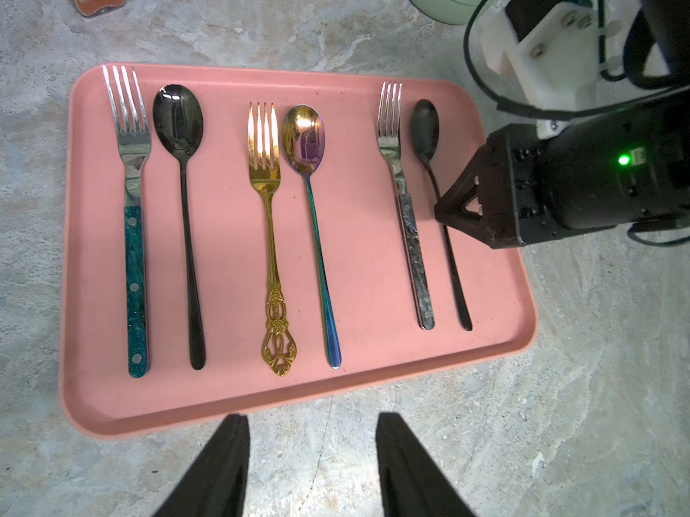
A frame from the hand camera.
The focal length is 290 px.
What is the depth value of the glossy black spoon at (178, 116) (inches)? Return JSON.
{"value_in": 8.7}

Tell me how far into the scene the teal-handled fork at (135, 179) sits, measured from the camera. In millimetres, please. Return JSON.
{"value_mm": 210}

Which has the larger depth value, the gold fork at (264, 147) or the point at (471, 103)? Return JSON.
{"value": "point at (471, 103)"}

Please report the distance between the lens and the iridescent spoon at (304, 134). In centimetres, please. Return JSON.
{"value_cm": 24.5}

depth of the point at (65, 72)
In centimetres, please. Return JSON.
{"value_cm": 21.8}

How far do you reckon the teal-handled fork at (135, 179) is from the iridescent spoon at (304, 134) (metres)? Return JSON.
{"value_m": 0.140}

